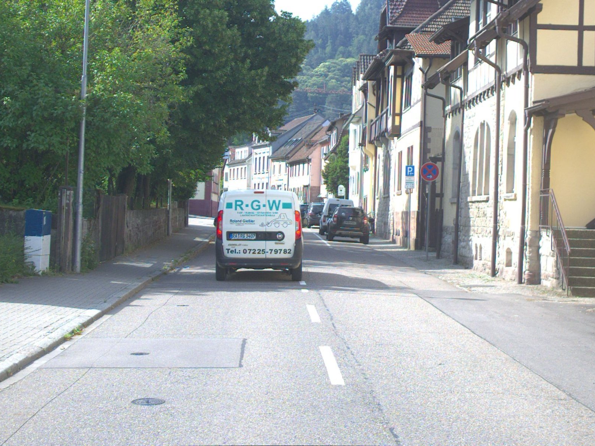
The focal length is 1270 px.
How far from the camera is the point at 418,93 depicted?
54673mm

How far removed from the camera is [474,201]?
1449 inches

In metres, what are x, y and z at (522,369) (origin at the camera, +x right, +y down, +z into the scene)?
(2.23, 1.44, 12.66)

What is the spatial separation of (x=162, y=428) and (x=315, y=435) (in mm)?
1087

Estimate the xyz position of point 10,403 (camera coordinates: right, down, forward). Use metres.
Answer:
(-2.19, 1.38, 9.73)

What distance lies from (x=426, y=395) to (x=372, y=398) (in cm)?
57

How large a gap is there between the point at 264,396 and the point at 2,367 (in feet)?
8.62

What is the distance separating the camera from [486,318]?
60.6ft

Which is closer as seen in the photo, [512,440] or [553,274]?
[512,440]

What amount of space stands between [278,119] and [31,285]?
20.3 metres

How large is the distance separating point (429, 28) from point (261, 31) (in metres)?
13.8

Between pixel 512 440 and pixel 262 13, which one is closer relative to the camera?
pixel 512 440

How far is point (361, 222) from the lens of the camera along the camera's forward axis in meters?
56.1

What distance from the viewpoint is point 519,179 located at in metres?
29.7

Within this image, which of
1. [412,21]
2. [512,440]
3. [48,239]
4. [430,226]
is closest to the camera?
[512,440]

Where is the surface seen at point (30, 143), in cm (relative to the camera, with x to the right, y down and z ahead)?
(-518, -154, 2460)

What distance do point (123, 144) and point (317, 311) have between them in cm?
805

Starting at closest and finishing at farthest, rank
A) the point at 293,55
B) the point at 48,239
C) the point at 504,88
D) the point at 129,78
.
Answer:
the point at 48,239
the point at 129,78
the point at 504,88
the point at 293,55

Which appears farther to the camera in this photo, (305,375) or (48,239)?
(48,239)

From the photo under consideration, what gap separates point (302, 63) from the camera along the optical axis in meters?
40.8

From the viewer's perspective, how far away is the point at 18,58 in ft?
79.9

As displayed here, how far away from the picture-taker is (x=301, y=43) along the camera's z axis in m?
40.8

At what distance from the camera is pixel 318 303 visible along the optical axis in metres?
20.1
